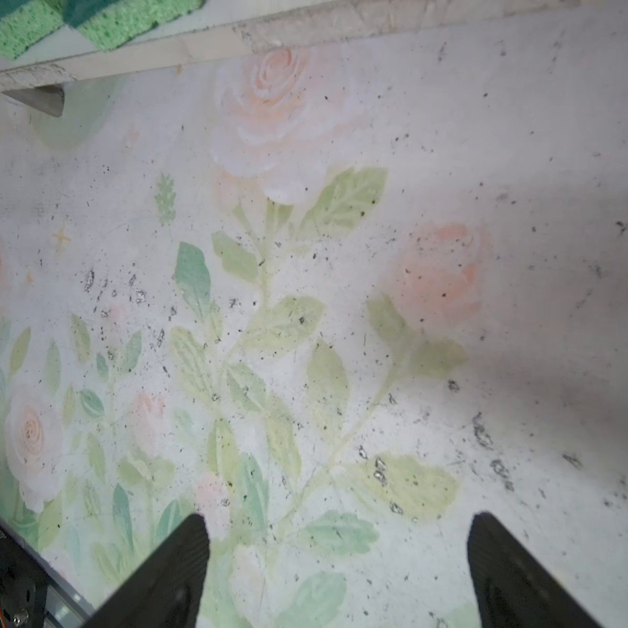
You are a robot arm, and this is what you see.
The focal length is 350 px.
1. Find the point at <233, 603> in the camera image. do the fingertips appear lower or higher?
higher
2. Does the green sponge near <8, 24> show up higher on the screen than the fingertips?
yes
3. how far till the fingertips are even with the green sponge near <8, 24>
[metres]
approx. 0.185 metres
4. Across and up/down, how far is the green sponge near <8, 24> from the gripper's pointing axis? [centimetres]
17.8 centimetres left / 14.2 centimetres up
